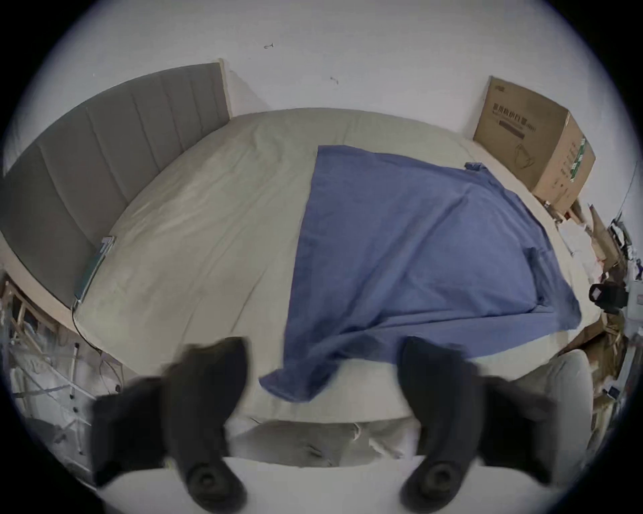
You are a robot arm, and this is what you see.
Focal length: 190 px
closer to camera: the spot at pixel [389, 291] or the spot at pixel [203, 230]? Return JSON. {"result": "spot at pixel [389, 291]"}
Measured from the camera, is the spot at pixel [264, 122] farther than the spot at pixel [353, 399]? Return JSON. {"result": true}
What depth would a depth sensor at the camera report for the spot at pixel [385, 292], in millimetres? Return JSON. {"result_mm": 191}
Give me the depth of the spot at pixel [307, 302]. Report lengths in millimetres. Return JSON. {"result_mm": 188}
